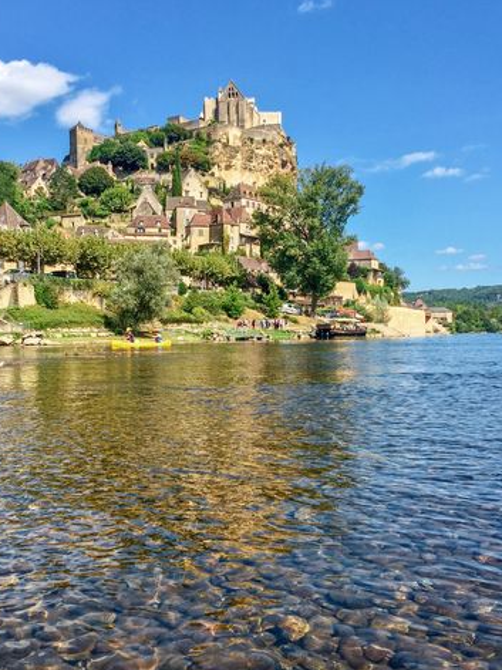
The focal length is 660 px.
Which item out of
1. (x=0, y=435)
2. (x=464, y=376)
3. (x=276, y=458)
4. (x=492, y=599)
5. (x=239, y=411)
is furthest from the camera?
(x=464, y=376)

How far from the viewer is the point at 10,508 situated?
33.5ft

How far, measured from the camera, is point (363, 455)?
565 inches

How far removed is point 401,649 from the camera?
569 centimetres

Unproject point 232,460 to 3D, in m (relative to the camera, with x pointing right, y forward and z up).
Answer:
(-0.40, 13.89, -2.68)

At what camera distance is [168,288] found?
7834cm

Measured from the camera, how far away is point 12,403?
926 inches

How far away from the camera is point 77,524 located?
9.40 m

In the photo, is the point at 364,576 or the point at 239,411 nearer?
the point at 364,576

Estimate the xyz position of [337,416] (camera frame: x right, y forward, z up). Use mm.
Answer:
(2741, 20644, -2580)

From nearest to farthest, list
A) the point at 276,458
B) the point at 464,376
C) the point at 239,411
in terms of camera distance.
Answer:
1. the point at 276,458
2. the point at 239,411
3. the point at 464,376

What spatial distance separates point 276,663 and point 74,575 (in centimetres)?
299

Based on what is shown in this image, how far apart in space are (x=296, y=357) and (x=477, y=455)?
3965cm

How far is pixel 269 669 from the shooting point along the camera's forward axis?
17.7 ft

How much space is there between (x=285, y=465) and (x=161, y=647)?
775cm

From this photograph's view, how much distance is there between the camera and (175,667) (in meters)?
5.42

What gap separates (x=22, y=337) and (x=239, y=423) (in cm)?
5625

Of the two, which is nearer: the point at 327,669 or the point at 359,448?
the point at 327,669

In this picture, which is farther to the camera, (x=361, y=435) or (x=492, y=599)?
(x=361, y=435)

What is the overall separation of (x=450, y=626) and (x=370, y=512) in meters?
3.77

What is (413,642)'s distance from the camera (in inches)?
229

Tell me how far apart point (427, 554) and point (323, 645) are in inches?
107

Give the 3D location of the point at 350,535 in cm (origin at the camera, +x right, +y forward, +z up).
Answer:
(135, 879, -273)
